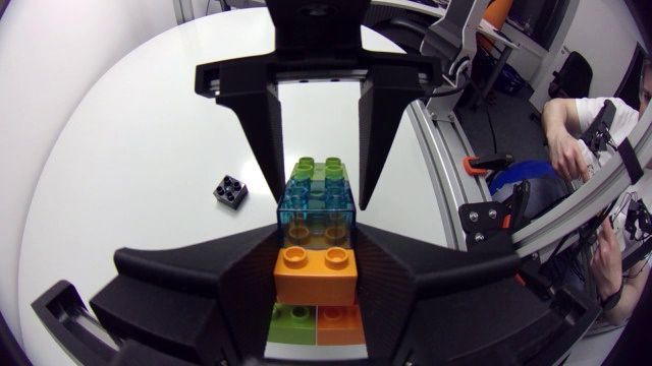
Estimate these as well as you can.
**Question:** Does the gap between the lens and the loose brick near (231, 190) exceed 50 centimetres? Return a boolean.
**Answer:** False

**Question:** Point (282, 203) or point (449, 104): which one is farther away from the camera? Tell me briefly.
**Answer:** Between point (282, 203) and point (449, 104), the object deeper in the scene is point (449, 104).

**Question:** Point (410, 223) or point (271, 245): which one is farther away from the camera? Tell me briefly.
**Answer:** Out of point (410, 223) and point (271, 245), the one further from the camera is point (410, 223).

